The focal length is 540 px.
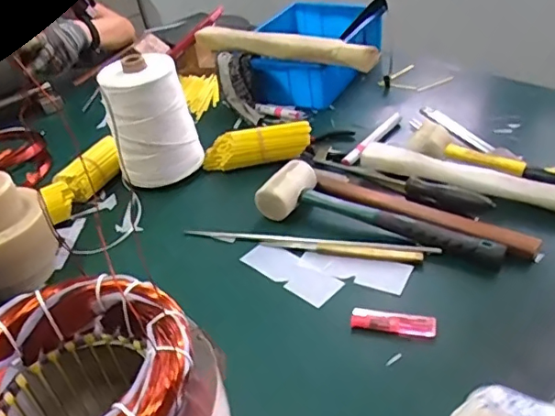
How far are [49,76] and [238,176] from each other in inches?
20.41

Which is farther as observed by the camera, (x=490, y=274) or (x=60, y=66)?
(x=60, y=66)

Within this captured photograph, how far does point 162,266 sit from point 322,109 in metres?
0.409

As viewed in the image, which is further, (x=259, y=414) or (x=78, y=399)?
(x=259, y=414)

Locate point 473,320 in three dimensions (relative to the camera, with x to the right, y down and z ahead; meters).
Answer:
(0.186, 0.106, 0.509)

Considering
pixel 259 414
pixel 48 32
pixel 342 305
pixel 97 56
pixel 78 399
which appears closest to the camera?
pixel 78 399

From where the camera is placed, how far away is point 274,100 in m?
0.946

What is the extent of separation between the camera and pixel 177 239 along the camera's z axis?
66.3cm

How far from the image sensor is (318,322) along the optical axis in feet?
1.755

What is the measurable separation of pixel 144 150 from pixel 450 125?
0.447m

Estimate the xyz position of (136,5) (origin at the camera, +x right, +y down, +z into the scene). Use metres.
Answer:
(-0.712, -1.024, 2.712)

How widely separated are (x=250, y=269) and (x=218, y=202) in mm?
143

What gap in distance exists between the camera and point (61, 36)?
1.014 metres

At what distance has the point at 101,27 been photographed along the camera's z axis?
4.061 feet

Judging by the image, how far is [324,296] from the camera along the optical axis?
557mm

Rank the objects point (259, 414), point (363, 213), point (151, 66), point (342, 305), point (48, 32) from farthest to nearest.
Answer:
point (48, 32)
point (151, 66)
point (363, 213)
point (342, 305)
point (259, 414)

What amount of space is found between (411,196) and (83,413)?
446 millimetres

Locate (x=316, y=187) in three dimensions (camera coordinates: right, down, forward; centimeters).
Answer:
(4.9, -2.6, 68.9)

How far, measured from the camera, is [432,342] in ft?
1.636

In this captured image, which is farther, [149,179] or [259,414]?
[149,179]

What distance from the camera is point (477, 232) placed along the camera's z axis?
22.92 inches

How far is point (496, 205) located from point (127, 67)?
49.1cm

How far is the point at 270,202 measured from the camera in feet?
2.144
